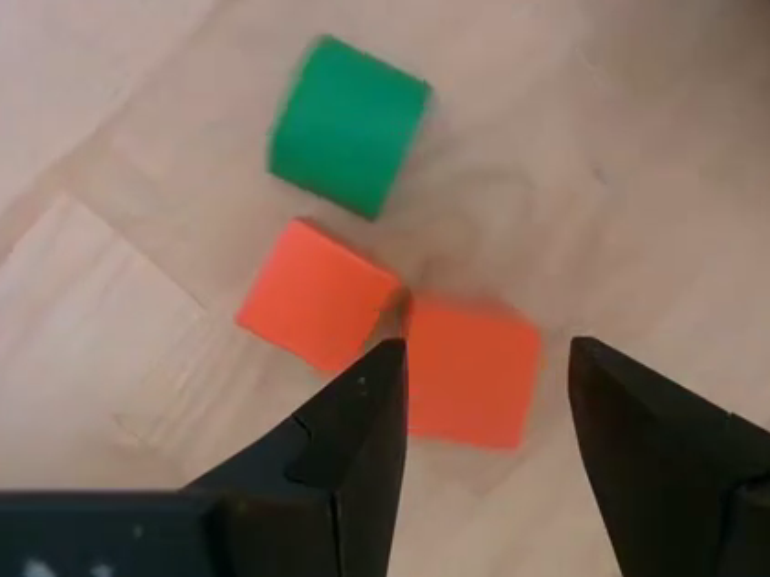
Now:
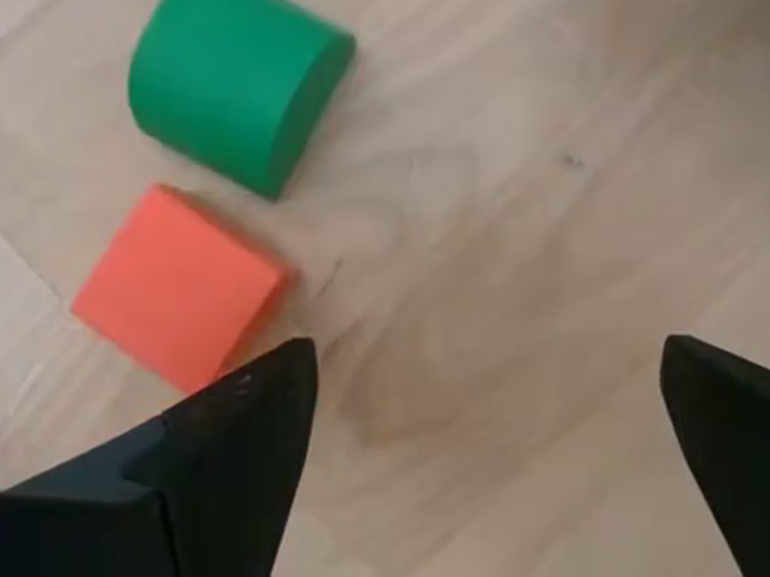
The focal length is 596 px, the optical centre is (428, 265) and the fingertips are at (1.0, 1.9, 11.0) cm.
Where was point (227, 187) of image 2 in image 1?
[334, 210]
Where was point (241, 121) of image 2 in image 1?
[358, 162]
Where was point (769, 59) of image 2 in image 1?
[741, 88]
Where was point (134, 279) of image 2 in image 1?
[286, 293]
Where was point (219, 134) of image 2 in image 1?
[343, 176]
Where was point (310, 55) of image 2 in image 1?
[409, 105]
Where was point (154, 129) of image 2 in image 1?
[285, 172]
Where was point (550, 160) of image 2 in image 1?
[583, 175]
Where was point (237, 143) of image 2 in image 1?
[355, 180]
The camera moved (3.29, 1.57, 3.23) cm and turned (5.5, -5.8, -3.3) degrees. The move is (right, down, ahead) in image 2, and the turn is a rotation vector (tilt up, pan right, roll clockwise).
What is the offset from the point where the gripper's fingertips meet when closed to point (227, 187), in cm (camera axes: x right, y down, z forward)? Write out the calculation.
Match in image 1: (334, 210)
Lens distortion: small
With the camera's turn undone = (334, 210) rotated by (-5.5, 5.8, 3.3) degrees = (397, 264)
Shift in x = 397 - 227 = 170 px
Pixels from centre = 397 - 428 = -31 px
Depth = (focal length * move right - pixels from centre * move ahead) / shift = (596 * 3.29 - (-31) * 3.23) / 170 = (1960.84 - (-100.13)) / 170 = 2060.97 / 170 = 12.1 cm
Right of the camera = (x - centre x) * depth / focal length = (227 - 428) * 12.1 / 596 = -4.1 cm
Down from the camera = (y - centre y) * depth / focal length = (187 - 265) * 12.1 / 596 = -1.6 cm
Offset = (right, down, depth) - fingertips = (-4.1, -1.6, 12.1) - (1.0, 1.9, 11.0) = (-5.1, -3.5, 1.1) cm
If I closed now, would that point be between the fingertips? no
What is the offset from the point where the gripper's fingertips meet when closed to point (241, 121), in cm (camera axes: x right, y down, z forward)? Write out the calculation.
Match in image 1: (358, 162)
Lens distortion: small
With the camera's turn undone = (358, 162) rotated by (-5.5, 5.8, 3.3) degrees = (423, 219)
Shift in x = 423 - 241 = 182 px
Pixels from centre = 423 - 428 = -5 px
Depth = (focal length * move right - pixels from centre * move ahead) / shift = (596 * 3.29 - (-5) * 3.23) / 182 = (1960.84 - (-16.15)) / 182 = 1976.99 / 182 = 10.9 cm
Right of the camera = (x - centre x) * depth / focal length = (241 - 428) * 10.9 / 596 = -3.4 cm
Down from the camera = (y - centre y) * depth / focal length = (121 - 265) * 10.9 / 596 = -2.6 cm
Offset = (right, down, depth) - fingertips = (-3.4, -2.6, 10.9) - (1.0, 1.9, 11.0) = (-4.4, -4.5, -0.1) cm
If I closed now, would that point be between the fingertips? no
